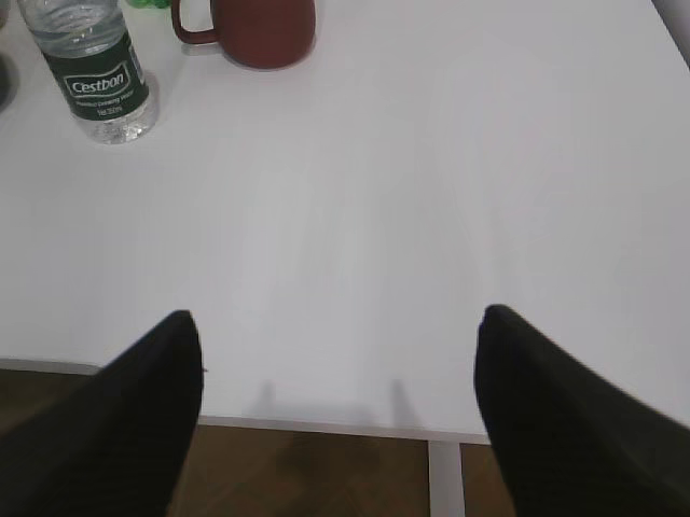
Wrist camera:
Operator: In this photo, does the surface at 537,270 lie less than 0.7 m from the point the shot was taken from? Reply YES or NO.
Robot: YES
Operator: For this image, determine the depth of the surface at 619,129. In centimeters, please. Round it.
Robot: Close to 41 cm.
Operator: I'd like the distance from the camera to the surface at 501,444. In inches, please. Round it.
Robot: 4 in or so.
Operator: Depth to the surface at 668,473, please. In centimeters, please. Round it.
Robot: About 6 cm.
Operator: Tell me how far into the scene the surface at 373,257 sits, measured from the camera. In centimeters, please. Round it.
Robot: 34 cm or so.
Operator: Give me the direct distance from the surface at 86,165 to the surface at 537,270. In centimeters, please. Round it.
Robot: The distance is about 32 cm.
